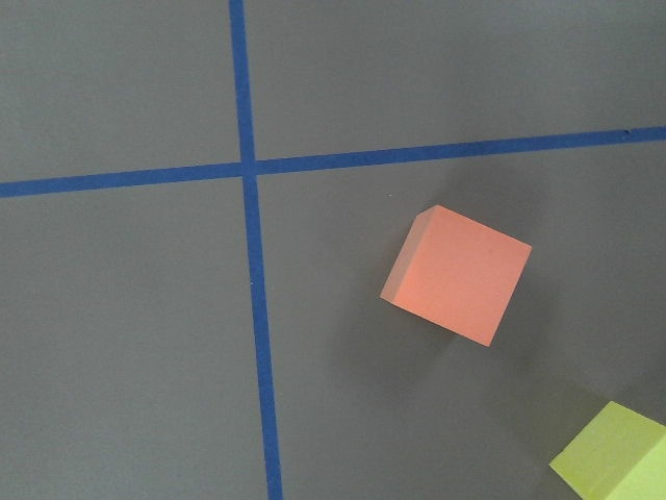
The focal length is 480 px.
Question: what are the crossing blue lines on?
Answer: on a grey flat surface

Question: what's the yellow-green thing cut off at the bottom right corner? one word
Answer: block

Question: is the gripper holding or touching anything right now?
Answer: No gripper is visible in the frame, and nothing in view looks held.

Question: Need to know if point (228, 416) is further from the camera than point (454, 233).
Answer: Yes.

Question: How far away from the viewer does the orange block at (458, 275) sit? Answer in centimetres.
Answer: Approximately 27.1 cm.

